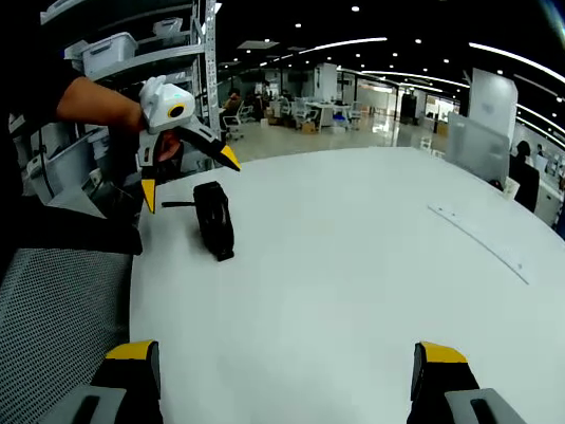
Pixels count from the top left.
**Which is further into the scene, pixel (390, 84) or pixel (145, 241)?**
Pixel (390, 84).

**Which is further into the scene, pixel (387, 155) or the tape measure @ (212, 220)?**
Pixel (387, 155).

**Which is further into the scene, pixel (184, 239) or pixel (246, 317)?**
Pixel (184, 239).

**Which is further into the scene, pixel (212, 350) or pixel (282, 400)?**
Pixel (212, 350).

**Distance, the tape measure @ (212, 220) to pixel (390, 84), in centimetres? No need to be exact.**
627 centimeters.

